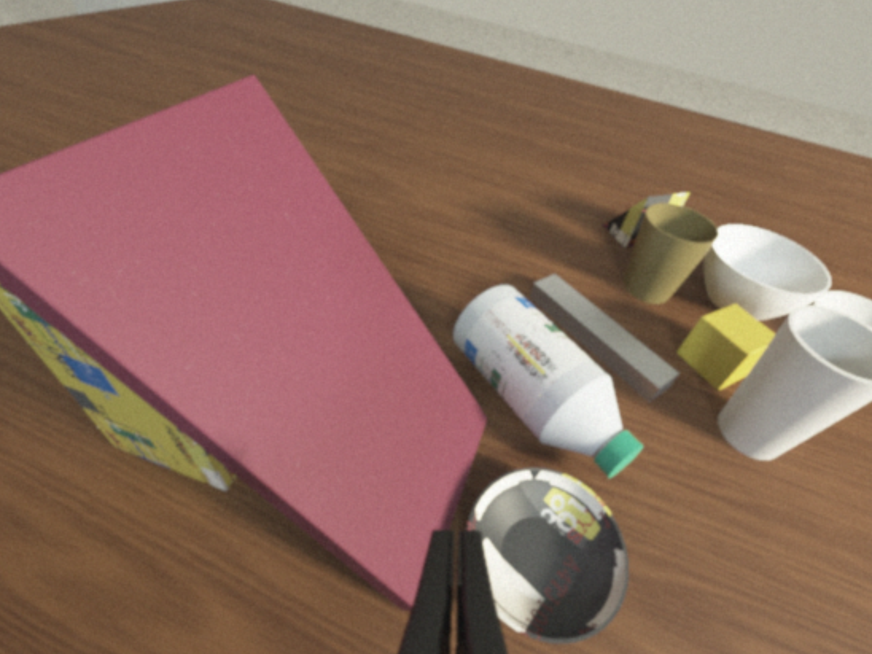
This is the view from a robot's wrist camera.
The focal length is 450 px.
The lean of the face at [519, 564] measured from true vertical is 90 deg.
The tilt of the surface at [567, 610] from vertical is 57 deg.
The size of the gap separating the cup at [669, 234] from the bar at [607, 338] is 6.8 centimetres.
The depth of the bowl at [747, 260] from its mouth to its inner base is 5.1 centimetres.
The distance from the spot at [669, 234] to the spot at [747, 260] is 16.4 centimetres.
